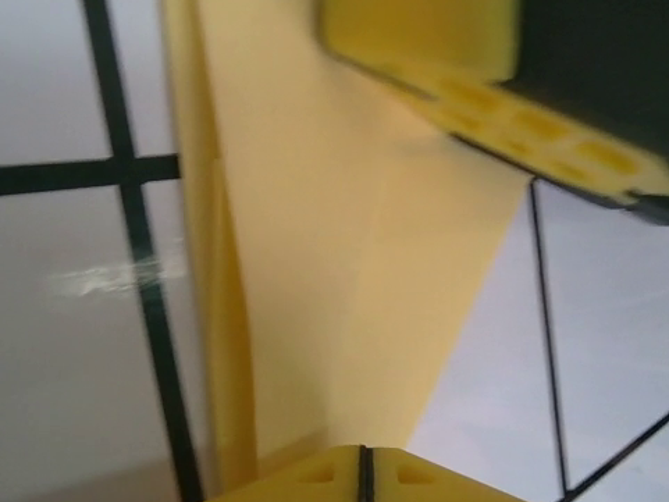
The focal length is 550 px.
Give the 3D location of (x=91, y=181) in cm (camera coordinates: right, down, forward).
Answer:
(-3.5, -1.0, 8.1)

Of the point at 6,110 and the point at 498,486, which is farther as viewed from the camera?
the point at 498,486

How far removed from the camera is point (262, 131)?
96 mm

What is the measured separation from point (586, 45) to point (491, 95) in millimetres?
16

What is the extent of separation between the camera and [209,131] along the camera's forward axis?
0.091 metres

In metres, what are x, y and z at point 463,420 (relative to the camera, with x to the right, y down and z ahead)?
(0.030, 0.039, 0.125)

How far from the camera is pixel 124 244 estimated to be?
8.3 centimetres

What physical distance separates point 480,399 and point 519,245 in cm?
4.0

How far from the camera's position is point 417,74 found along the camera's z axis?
8.8 cm

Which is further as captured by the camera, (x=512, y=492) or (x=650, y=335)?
(x=650, y=335)

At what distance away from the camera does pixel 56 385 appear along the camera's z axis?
0.077 metres

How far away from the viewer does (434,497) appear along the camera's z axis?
0.231ft

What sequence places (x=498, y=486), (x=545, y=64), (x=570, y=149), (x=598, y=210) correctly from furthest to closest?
1. (x=598, y=210)
2. (x=498, y=486)
3. (x=570, y=149)
4. (x=545, y=64)

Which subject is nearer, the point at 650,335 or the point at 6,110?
the point at 6,110

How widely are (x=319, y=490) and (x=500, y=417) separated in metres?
0.073

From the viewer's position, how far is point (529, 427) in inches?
5.46

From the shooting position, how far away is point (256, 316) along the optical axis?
9.5 centimetres

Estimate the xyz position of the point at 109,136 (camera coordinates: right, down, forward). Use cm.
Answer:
(-3.3, -1.7, 8.2)

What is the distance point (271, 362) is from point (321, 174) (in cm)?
3.5

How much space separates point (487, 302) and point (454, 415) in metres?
0.028

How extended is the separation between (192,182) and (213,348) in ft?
0.088

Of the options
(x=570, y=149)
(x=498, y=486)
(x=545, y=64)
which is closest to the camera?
(x=545, y=64)

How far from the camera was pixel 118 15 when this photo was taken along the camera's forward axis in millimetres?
84
